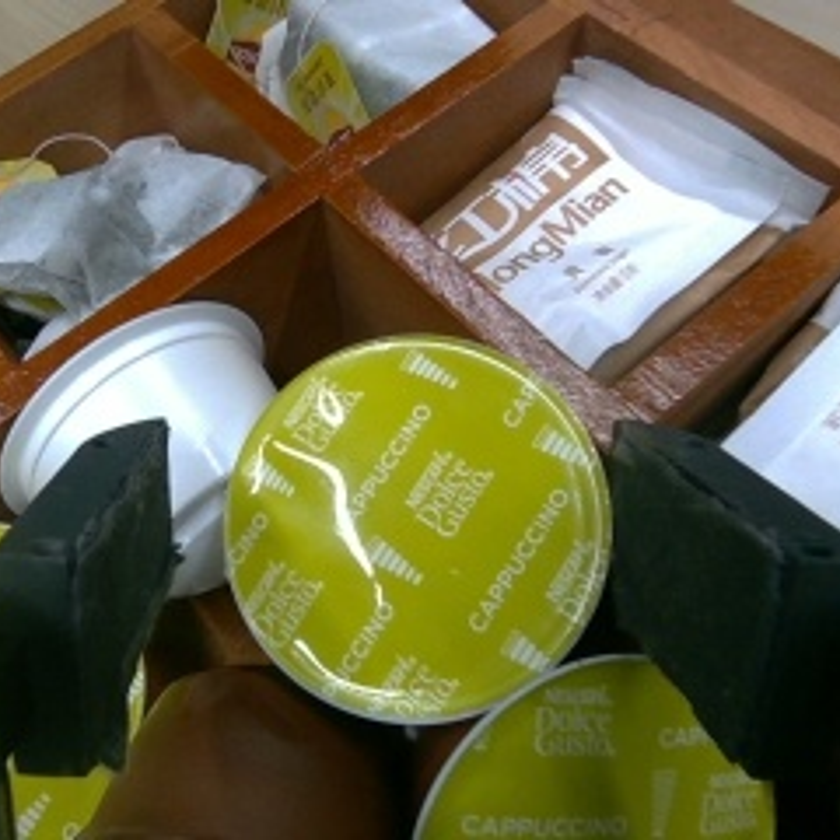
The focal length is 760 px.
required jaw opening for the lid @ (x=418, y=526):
2.0 inches
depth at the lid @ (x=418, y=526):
4.0 inches
